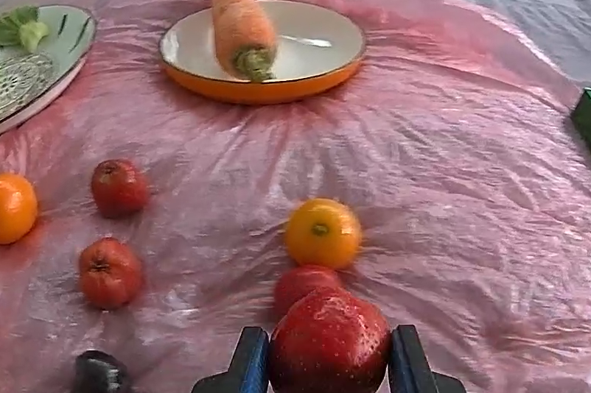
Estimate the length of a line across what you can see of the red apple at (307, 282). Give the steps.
Physical size ≈ 3.0 cm
Edge pixels: (273, 300), (333, 270)
Apparent size = √((333 − 273)² + (300 − 270)²) = 67 px
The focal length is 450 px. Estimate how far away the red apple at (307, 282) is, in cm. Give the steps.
Depth = focal length × physical size / apparent size = 450 × 3.0 / 67 = 20.1 cm
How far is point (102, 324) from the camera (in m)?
0.188
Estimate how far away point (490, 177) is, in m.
0.270
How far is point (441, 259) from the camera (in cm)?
22.8
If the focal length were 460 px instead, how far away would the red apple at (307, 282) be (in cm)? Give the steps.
Depth = focal length × physical size / apparent size = 460 × 3.0 / 67 = 20.6 cm
